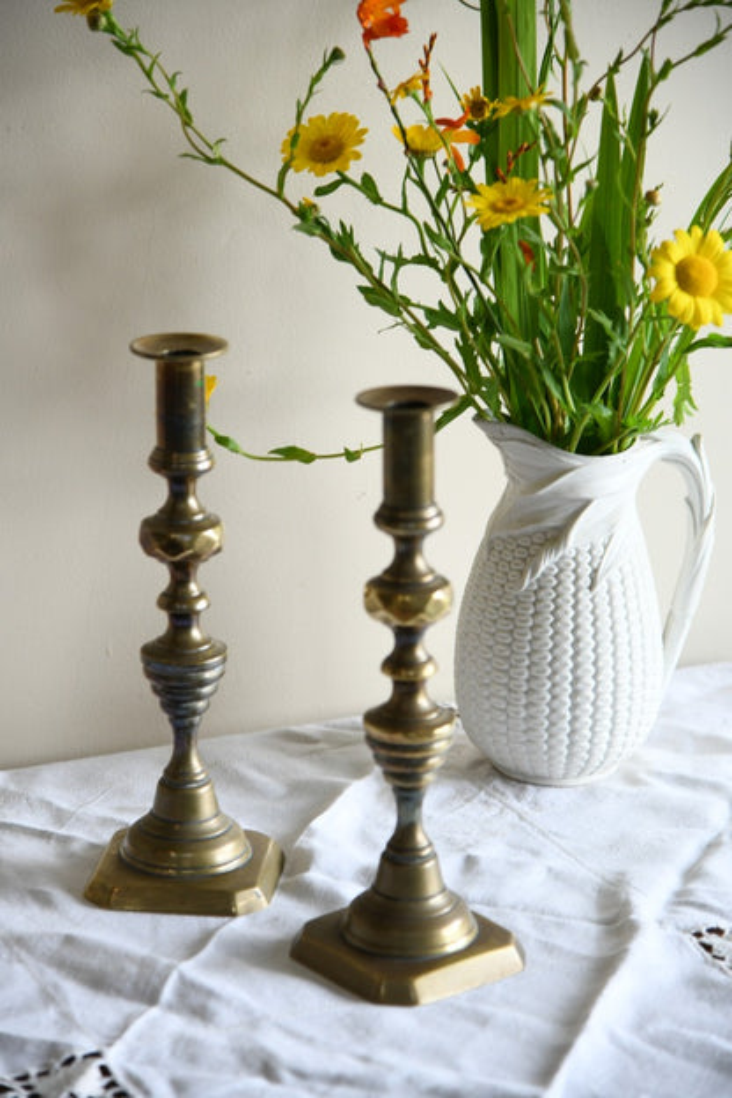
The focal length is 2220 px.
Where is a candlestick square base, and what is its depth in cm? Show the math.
Pixel: (407, 972)
Edge pixels: (291, 956), (521, 968)
Size in pixels = sqrt((521 - 291)^2 + (968 - 956)^2) = 230 px
Real size ≈ 10.0 cm
Distance from the camera = focal length * real size / size in pixels = 2220 * 10.0 / 230 = 96.5 cm
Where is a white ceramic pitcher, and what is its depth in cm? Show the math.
Pixel: (572, 607)
Edge pixels: (534, 780), (607, 456)
Size in pixels = sqrt((607 - 534)^2 + (780 - 456)^2) = 332 px
Real size ≈ 16.6 cm
Distance from the camera = focal length * real size / size in pixels = 2220 * 16.6 / 332 = 111.0 cm
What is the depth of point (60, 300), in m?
1.143
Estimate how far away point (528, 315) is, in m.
1.088
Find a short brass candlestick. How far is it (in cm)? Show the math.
Pixel: (409, 755)
Edge pixels: (409, 1003), (414, 386)
Size in pixels = sqrt((414 - 409)^2 + (1003 - 386)^2) = 617 px
Real size ≈ 26.7 cm
Distance from the camera = focal length * real size / size in pixels = 2220 * 26.7 / 617 = 96.1 cm
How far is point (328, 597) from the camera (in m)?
1.248
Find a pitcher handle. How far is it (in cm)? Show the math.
Pixel: (694, 541)
Edge pixels: (666, 685), (695, 435)
Size in pixels = sqrt((695 - 666)^2 + (685 - 435)^2) = 252 px
Real size ≈ 13.2 cm
Distance from the camera = focal length * real size / size in pixels = 2220 * 13.2 / 252 = 116.3 cm
